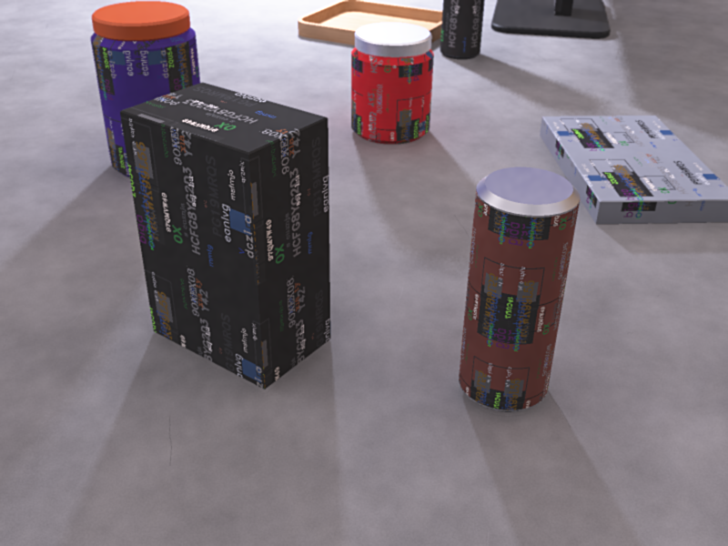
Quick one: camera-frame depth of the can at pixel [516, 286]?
about 41.7cm
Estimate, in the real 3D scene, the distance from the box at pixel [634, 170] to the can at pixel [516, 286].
about 34.3cm
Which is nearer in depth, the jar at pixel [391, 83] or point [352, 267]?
point [352, 267]
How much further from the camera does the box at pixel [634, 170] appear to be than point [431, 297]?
about 13.6cm
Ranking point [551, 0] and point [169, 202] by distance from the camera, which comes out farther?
point [551, 0]
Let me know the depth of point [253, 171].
about 40.8cm
